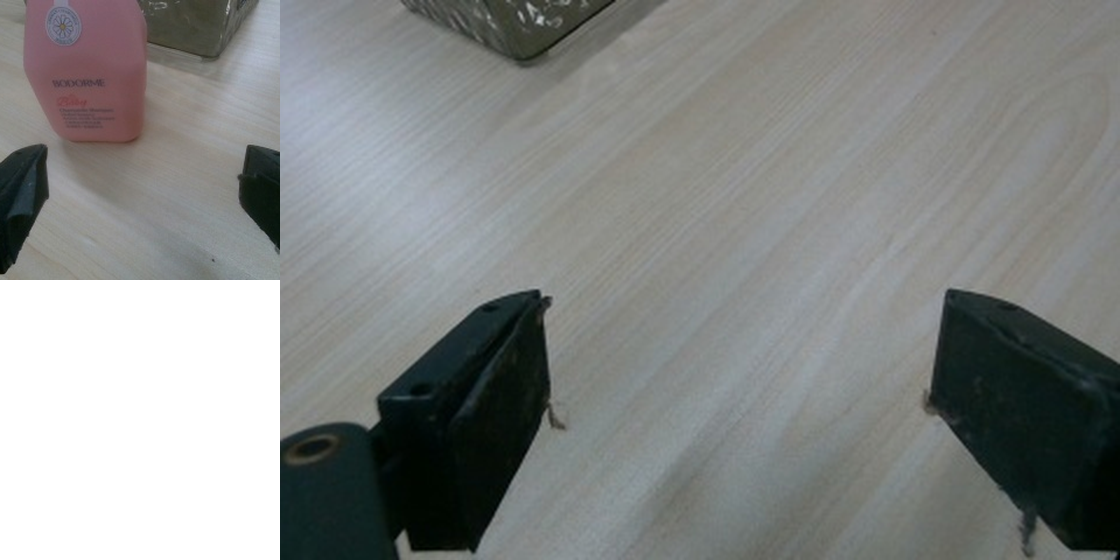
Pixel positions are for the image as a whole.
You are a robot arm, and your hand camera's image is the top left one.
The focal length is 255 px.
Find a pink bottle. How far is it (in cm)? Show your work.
Location: (91, 70)
Endpoints: (24, 70), (146, 70)
Size in the image = 146 - 24 = 122 px
Actual size ≈ 6.7 cm
Depth = focal length · actual size / size in the image = 255 · 6.7 / 122 = 14.0 cm
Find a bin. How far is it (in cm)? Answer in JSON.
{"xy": [190, 23], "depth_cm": 22.0}
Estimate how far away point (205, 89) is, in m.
0.22
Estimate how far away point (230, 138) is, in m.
0.18
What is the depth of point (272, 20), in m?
0.27
